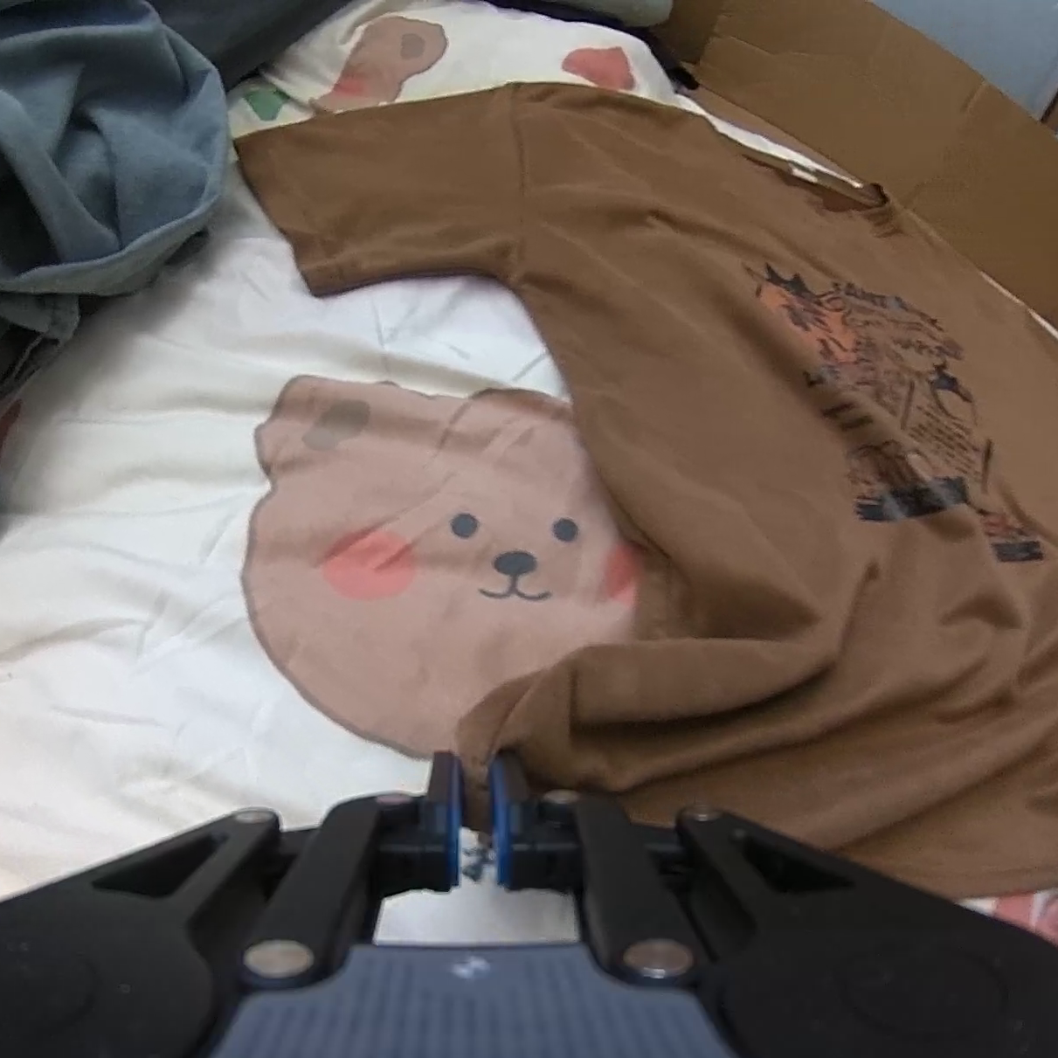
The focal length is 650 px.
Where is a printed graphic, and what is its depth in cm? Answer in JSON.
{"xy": [434, 549], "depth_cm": 23.8}
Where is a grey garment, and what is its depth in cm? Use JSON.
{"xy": [80, 116], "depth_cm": 21.8}
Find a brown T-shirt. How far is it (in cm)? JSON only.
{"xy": [895, 625], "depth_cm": 23.8}
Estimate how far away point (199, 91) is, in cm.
26.2
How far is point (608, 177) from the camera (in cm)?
33.4
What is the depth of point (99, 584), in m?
0.212
